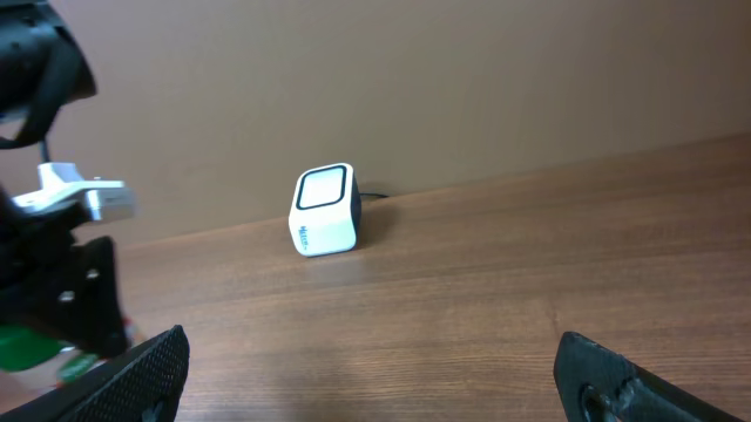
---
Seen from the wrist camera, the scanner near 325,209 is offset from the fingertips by 6 cm to the left.
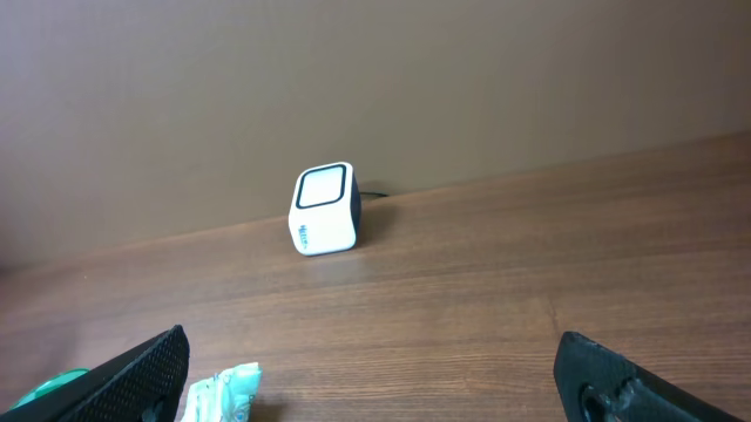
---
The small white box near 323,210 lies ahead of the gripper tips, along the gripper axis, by 39 cm.
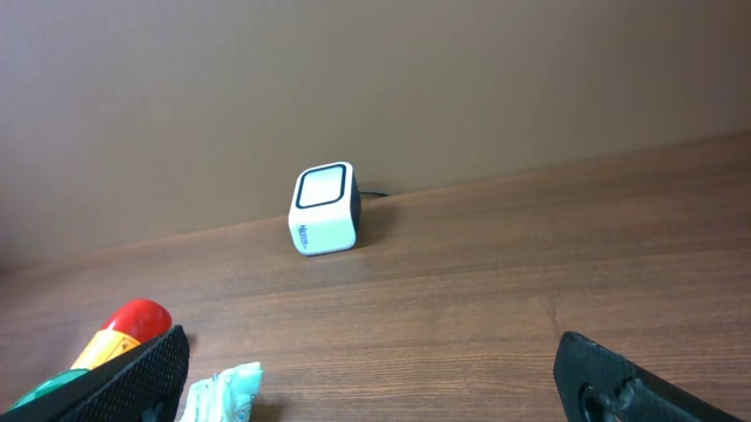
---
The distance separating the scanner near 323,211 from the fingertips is 41 cm.
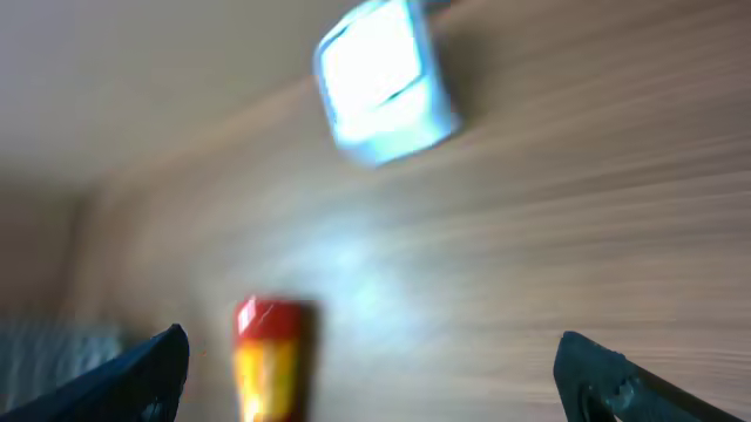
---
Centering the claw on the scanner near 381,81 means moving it 1 cm to the right and 3 cm up.
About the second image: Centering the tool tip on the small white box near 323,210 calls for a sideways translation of 7 cm to the left.
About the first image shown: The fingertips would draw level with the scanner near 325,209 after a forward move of 39 cm.
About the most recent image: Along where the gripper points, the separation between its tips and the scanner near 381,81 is 29 cm.
